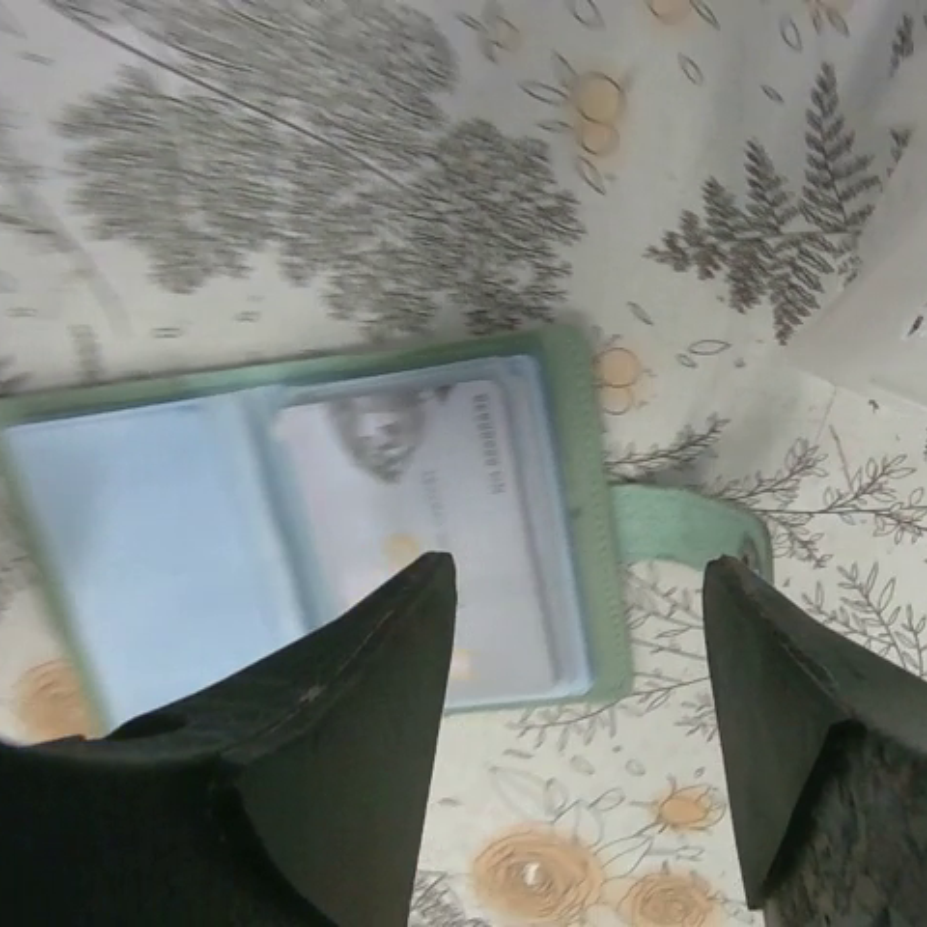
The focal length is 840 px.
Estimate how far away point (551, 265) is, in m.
0.194
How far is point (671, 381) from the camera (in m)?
0.202
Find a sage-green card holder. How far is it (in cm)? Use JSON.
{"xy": [228, 493], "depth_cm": 21.9}
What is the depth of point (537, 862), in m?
0.256
